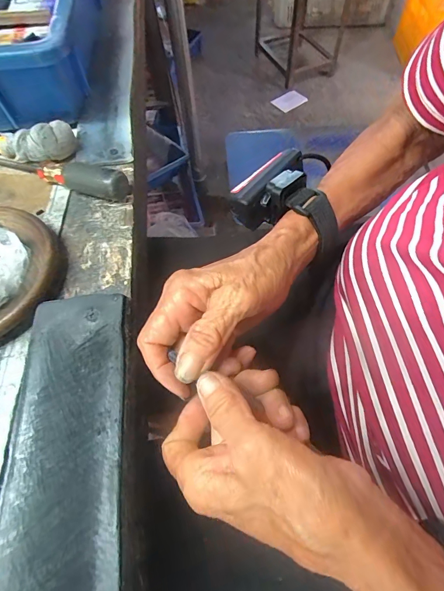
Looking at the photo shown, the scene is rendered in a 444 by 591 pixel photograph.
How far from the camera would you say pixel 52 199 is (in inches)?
11.66

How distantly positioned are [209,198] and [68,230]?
0.836m

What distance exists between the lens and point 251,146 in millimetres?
1073

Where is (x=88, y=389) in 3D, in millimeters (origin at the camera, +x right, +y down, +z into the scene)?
(-78, 55, 208)

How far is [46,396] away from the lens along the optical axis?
0.675 feet

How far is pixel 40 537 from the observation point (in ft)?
0.572

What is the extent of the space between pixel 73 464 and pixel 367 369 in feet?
0.599

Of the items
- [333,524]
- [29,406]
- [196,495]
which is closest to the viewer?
[333,524]

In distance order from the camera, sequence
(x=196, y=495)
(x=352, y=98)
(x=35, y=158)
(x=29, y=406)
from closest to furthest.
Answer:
(x=196, y=495), (x=29, y=406), (x=35, y=158), (x=352, y=98)

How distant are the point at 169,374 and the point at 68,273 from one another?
118mm

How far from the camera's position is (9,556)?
17.1 cm

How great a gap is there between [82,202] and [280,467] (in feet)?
0.843

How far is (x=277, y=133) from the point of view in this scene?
1097 mm

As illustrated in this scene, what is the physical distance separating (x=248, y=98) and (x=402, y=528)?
1545 millimetres

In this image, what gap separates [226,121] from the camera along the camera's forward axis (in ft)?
4.368

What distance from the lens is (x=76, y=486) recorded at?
0.183 meters

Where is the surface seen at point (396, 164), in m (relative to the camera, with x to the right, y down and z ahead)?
(0.149, -0.112, 0.279)

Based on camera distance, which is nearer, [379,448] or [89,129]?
[379,448]

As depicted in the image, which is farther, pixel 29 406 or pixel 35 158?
pixel 35 158

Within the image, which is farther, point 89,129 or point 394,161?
point 89,129

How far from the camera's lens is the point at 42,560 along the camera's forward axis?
0.559 ft

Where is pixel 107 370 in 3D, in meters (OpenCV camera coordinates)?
(-0.068, 0.045, 0.212)

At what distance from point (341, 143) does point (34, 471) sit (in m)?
1.193
